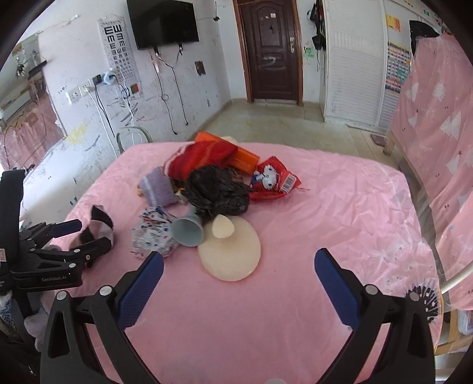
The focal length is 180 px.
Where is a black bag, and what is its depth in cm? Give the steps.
Location: (210, 190)
Opposite edges: (211, 165), (220, 214)
Size in the image = √((220 - 211)² + (214 - 165)²) = 50 px
True size ≈ 5.0 cm
Distance = focal length · true size / size in the image = 180 · 5.0 / 50 = 18.0 cm
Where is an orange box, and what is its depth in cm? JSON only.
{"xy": [245, 160], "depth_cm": 23.4}
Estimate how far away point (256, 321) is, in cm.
12.5
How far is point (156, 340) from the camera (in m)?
0.11
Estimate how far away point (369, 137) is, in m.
1.69
